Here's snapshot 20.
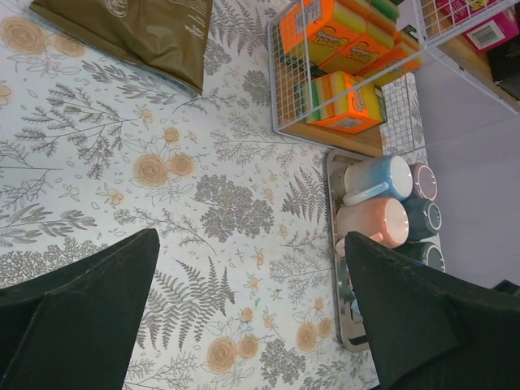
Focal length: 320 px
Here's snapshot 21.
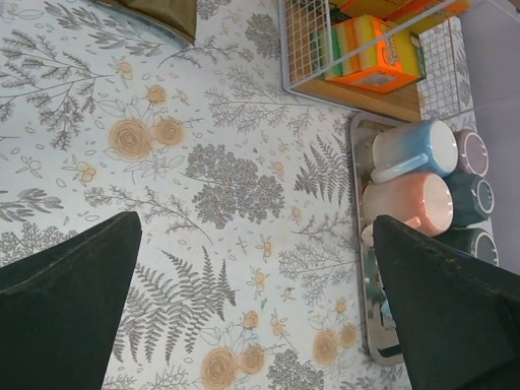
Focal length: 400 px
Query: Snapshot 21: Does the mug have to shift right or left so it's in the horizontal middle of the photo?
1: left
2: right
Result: 1
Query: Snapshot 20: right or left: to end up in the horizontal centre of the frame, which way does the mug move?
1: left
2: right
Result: 1
